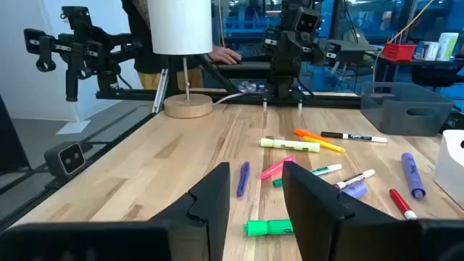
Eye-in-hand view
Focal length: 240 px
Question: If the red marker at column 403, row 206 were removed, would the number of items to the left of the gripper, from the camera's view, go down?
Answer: no

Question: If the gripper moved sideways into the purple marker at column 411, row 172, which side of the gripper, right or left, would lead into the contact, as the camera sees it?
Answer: right

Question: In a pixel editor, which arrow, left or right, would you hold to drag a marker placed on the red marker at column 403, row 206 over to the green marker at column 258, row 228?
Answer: left

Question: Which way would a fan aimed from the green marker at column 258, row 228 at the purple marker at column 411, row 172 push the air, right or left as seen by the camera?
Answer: right

